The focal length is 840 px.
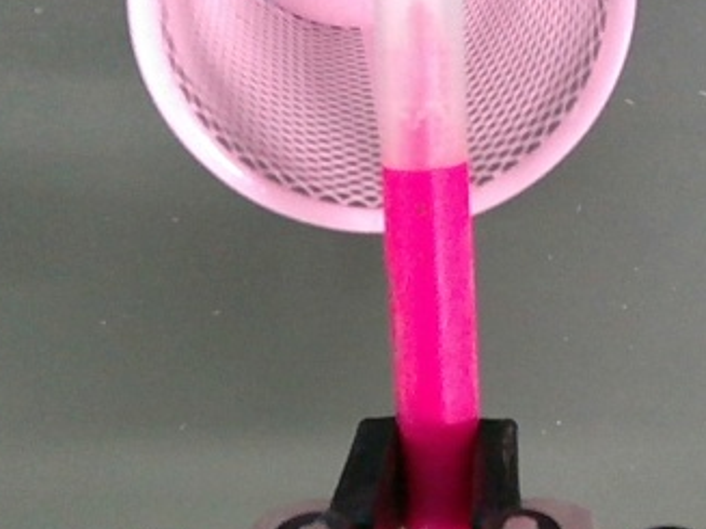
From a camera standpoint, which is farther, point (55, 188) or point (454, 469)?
point (55, 188)

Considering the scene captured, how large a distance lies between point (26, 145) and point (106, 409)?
113 mm

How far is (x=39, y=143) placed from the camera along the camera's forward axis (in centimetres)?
26.3

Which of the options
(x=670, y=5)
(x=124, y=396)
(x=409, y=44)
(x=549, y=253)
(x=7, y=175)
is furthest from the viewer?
(x=124, y=396)

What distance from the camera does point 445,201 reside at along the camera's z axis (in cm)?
13.8

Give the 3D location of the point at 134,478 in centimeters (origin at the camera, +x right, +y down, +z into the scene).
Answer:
(-8.5, 8.4, 35.9)

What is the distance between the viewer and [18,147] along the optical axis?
264 mm

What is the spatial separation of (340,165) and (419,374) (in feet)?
0.187

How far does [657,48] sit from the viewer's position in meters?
0.256

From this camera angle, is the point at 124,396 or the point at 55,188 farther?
the point at 124,396

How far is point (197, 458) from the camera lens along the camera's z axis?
0.356m

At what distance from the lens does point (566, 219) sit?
297mm

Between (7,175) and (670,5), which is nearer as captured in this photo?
(670,5)

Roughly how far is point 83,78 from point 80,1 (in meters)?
0.024

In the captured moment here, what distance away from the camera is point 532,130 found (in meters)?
0.170

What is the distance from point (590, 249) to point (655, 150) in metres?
0.046

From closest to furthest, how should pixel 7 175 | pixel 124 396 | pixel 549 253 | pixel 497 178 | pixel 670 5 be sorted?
pixel 497 178, pixel 670 5, pixel 7 175, pixel 549 253, pixel 124 396

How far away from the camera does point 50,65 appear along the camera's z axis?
24.8 centimetres

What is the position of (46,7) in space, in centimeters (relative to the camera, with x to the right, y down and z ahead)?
(-8.2, -7.0, 23.7)

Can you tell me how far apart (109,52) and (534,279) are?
16.6 centimetres

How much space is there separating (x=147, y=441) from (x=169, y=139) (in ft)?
0.444

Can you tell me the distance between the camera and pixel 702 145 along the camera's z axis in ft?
0.921

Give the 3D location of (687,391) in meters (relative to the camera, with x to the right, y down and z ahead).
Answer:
(0.150, 0.058, 0.363)
